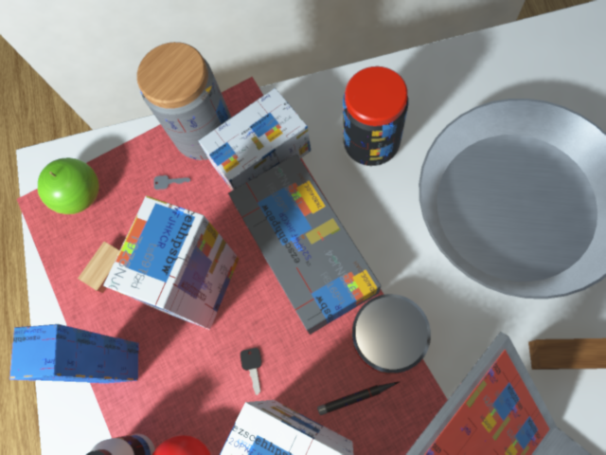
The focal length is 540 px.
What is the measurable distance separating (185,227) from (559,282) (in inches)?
16.18

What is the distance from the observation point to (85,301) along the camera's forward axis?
0.66m

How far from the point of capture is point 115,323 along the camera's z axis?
2.117ft

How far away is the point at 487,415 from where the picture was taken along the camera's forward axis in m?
0.46

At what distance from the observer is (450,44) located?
2.366 feet

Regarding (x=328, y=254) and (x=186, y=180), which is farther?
(x=186, y=180)

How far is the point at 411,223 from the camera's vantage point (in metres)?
0.65

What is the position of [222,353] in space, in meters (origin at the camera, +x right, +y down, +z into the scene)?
(-0.094, 0.145, 0.625)

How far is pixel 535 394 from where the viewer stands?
50.4 centimetres

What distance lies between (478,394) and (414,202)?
0.28 m

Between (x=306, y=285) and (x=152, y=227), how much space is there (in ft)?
0.59

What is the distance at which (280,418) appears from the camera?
0.45 m

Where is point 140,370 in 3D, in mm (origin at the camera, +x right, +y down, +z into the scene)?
(-189, 166, 627)

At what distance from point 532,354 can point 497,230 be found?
5.68 inches

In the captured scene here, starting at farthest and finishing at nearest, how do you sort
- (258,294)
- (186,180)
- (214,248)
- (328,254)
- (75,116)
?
(75,116) → (186,180) → (258,294) → (328,254) → (214,248)

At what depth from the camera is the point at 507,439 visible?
501 millimetres

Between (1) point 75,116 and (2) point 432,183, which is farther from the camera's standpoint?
(1) point 75,116
